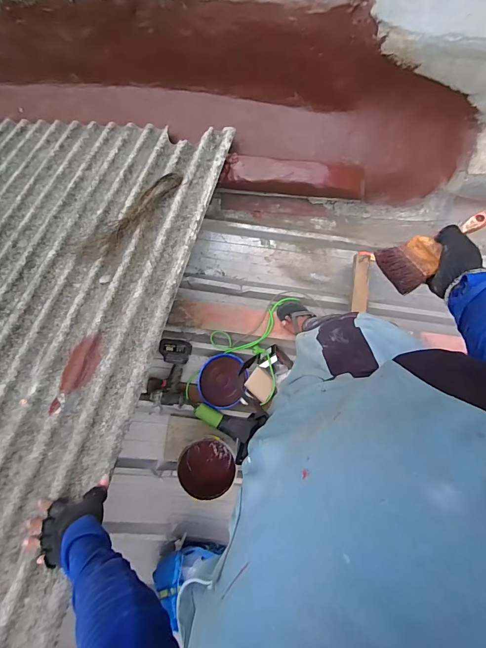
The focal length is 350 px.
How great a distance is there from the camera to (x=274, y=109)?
1294mm

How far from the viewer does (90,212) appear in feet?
3.541

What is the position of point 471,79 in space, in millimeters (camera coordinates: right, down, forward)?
(721, -771, 1097)

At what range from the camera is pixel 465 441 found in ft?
0.558

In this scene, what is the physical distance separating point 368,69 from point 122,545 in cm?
189.4

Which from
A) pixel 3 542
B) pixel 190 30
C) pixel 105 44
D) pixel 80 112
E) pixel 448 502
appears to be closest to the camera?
pixel 448 502

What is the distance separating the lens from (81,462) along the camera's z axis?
0.708 m

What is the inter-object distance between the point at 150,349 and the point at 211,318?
0.585 meters

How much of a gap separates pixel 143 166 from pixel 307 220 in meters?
0.682

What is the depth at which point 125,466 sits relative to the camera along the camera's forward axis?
138.2 centimetres

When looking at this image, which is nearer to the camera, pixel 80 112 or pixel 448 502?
pixel 448 502

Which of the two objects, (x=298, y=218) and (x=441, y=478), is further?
(x=298, y=218)

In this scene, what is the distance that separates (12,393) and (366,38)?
1.342 m

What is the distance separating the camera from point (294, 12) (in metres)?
0.976

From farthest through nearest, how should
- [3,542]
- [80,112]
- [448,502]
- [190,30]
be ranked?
1. [80,112]
2. [190,30]
3. [3,542]
4. [448,502]

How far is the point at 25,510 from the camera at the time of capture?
26.74 inches

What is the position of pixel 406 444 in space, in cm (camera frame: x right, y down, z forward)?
(8.8, 6.5, 18.8)

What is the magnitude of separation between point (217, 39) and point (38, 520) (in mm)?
1383

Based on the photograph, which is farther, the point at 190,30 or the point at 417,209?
the point at 417,209

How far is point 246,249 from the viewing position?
147.6 cm

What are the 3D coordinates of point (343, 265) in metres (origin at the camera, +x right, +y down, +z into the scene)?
(0.419, -0.244, 1.453)

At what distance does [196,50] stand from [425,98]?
0.784 metres

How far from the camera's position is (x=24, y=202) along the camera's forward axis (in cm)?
113.3
